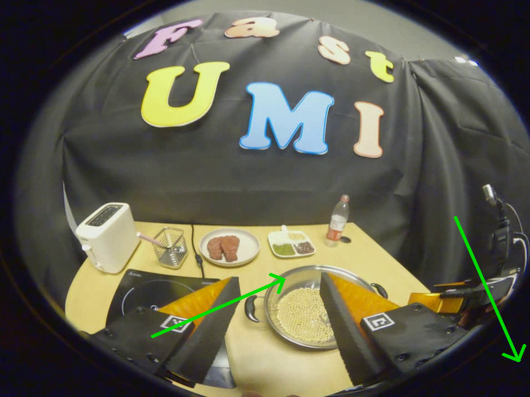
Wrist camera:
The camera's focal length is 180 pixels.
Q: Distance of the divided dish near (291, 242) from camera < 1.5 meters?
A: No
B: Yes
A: B: Yes
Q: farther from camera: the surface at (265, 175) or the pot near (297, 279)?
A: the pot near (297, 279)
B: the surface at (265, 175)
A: B: the surface at (265, 175)
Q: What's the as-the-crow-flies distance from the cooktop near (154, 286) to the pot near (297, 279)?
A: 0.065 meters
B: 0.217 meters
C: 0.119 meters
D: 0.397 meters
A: D: 0.397 meters
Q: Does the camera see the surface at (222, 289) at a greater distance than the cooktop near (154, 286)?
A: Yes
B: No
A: B: No
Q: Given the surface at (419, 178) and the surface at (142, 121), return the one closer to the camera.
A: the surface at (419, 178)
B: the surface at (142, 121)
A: B: the surface at (142, 121)
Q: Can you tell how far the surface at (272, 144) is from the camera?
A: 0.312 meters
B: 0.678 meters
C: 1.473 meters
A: B: 0.678 meters
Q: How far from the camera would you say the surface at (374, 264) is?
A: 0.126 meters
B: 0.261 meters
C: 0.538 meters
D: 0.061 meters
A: C: 0.538 meters
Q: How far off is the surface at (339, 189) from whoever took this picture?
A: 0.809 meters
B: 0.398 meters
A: A: 0.809 meters
